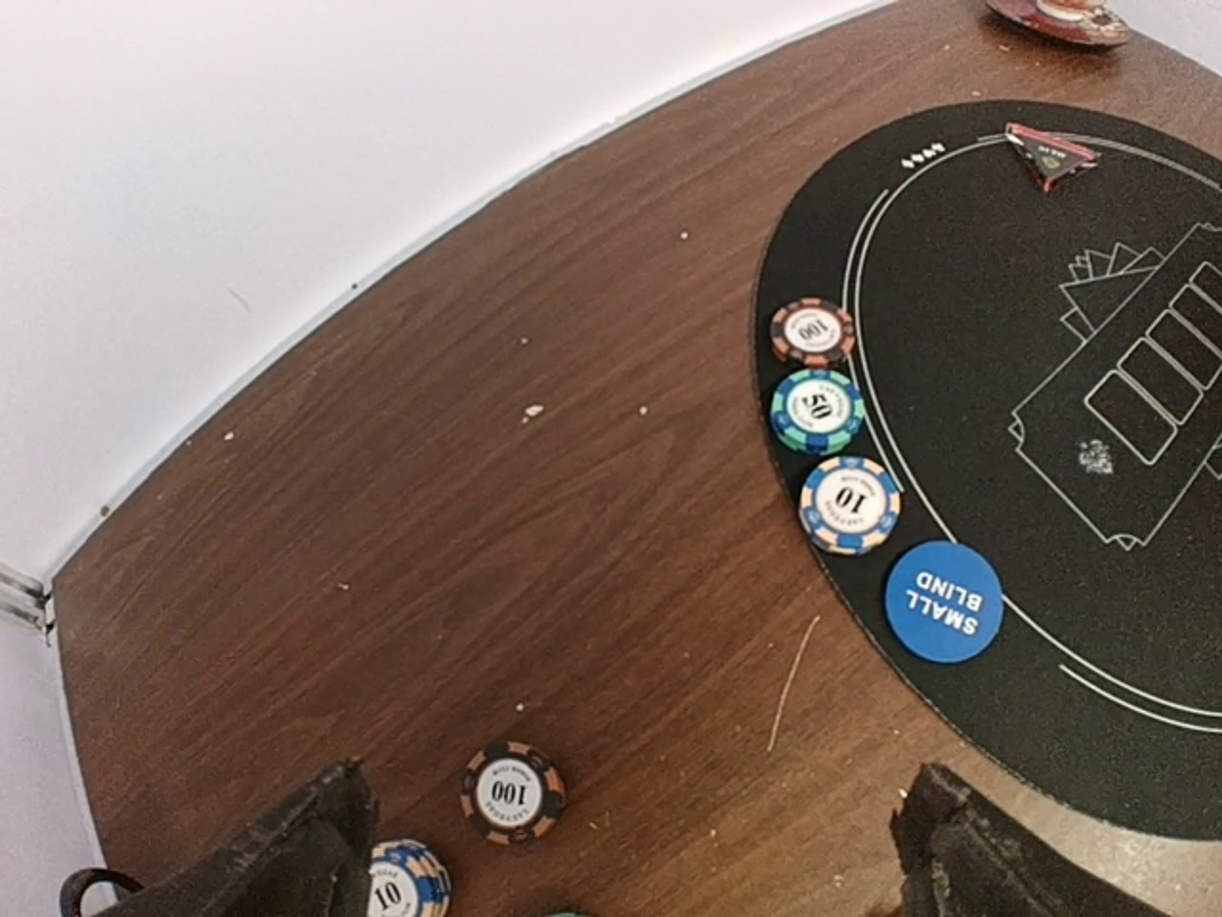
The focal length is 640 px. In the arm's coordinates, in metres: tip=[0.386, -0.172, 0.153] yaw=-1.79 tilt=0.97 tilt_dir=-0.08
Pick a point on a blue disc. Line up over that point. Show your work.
Blue disc: pixel (944, 591)
Going straight down, the gripper lands at: (713, 817)
Offset right in the picture ≈ 0.095 m
Offset up in the picture ≈ 0.076 m
Picture right, in the arm's axes = (cos(yaw), sin(yaw)) = (cos(-1.79), sin(-1.79)) = (-0.217, -0.976)
Picture up, in the arm's axes = (-sin(yaw), cos(yaw)) = (0.976, -0.217)
Move = offset right * picture right + offset up * picture up = 0.095 * (-0.217, -0.976) + 0.076 * (0.976, -0.217) = (0.054, -0.109) m
New position = tip + move = (0.386, -0.172) + (0.054, -0.109) = (0.440, -0.281) m
Length of the move = sqrt(0.054^2 + (-0.109)^2) = 0.122 m
Already lined up (within 0.02 m)? 0.122 >= 0.02, so no
